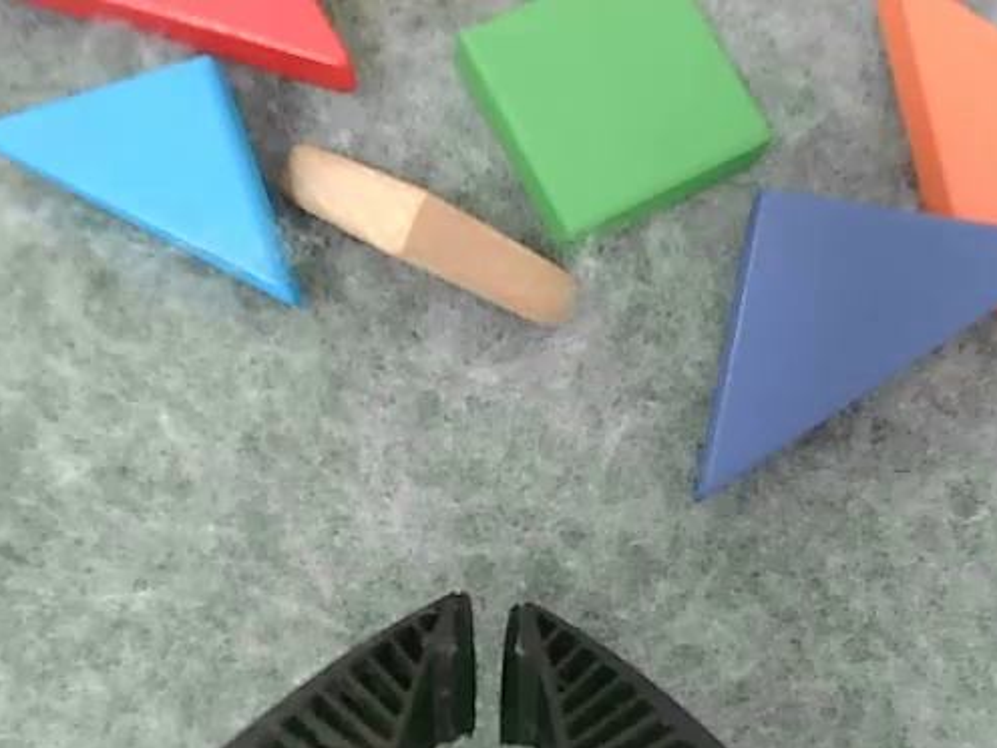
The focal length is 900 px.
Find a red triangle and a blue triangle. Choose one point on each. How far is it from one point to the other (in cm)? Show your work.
Red triangle: at (290, 39), depth ≈ 12.9 cm
Blue triangle: at (151, 145), depth ≈ 12.3 cm
Difference in the image plane ≈ 2.4 cm
Depth difference = 12.9 − 12.3 = 0.6 cm
Straight-line distance = √(difference in the image plane² + depth difference²) = √(2.4² + 0.6²) = 2.5 cm
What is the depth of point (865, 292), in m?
0.134
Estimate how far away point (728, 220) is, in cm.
14.3
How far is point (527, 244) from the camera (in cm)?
13.9
